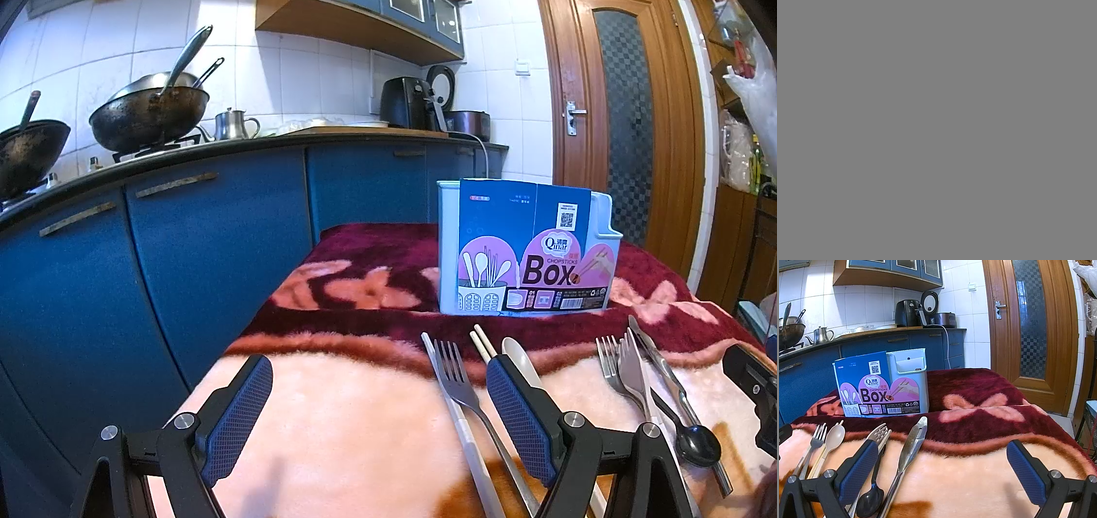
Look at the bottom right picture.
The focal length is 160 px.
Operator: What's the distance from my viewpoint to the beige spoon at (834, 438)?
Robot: The beige spoon at (834, 438) sits about 7.7 inches away.
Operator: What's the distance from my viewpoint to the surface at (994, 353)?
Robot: The surface at (994, 353) sits about 56.0 inches away.
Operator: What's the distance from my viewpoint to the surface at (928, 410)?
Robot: The surface at (928, 410) sits about 11.8 inches away.
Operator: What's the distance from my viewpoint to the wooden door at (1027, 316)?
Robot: The wooden door at (1027, 316) sits about 44.1 inches away.
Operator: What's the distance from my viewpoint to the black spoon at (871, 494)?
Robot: The black spoon at (871, 494) sits about 4.1 inches away.
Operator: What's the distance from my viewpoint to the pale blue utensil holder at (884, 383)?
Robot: The pale blue utensil holder at (884, 383) sits about 10.3 inches away.
